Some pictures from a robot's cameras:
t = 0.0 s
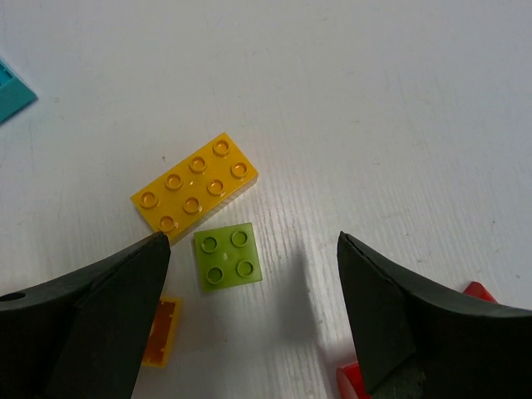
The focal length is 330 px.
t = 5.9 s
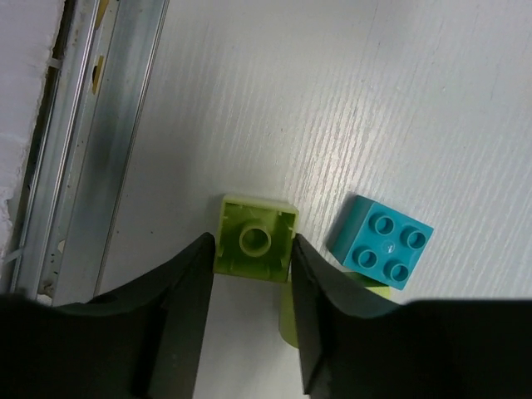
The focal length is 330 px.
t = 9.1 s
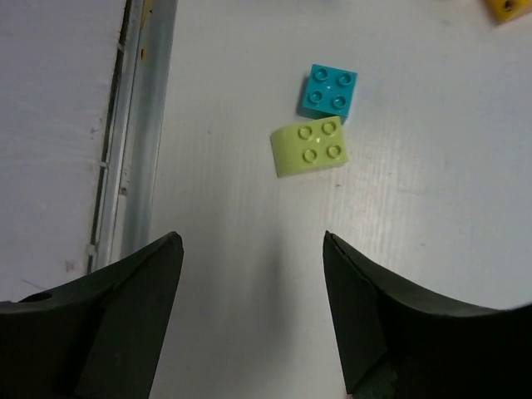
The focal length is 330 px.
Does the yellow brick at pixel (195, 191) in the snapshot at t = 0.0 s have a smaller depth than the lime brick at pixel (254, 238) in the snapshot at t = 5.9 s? No
